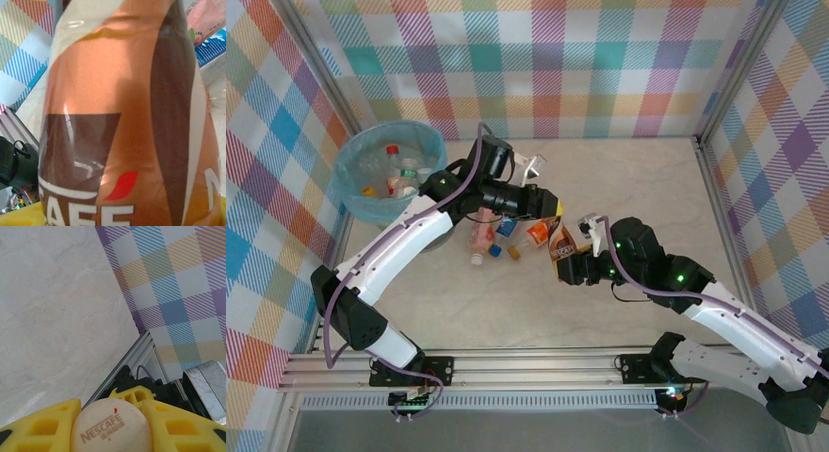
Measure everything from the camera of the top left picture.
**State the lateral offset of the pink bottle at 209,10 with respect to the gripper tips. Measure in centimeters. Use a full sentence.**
The lateral offset of the pink bottle at 209,10 from the gripper fingertips is 12.1cm right.

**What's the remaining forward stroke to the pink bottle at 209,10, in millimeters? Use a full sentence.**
Only counting the approach direction, the pink bottle at 209,10 is forward of the fingertip plane by 337mm.

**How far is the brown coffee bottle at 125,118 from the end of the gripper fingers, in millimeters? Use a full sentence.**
The distance separating the brown coffee bottle at 125,118 from the fingertips is 51mm.

